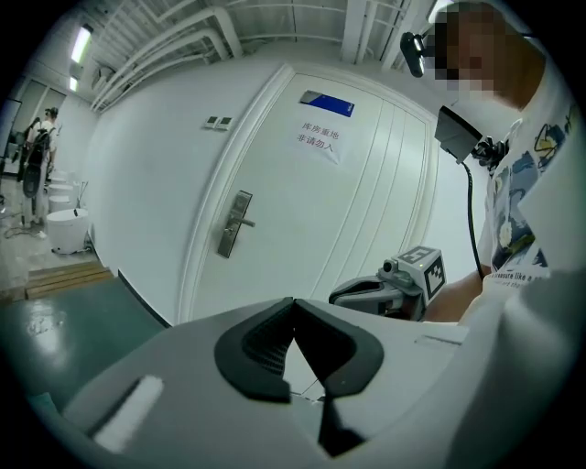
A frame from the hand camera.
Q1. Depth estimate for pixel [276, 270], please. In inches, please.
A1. 23.2in

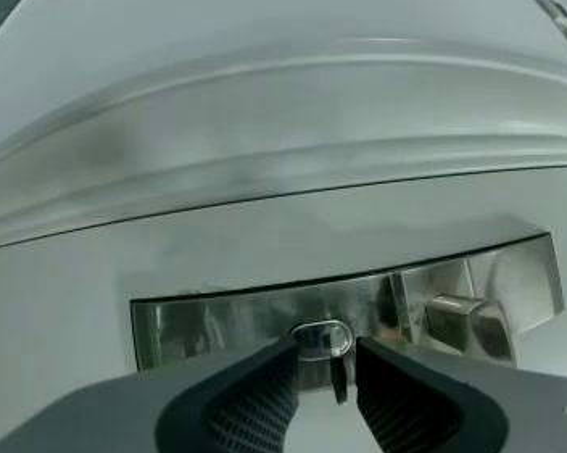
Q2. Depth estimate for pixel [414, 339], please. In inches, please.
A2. 5.2in

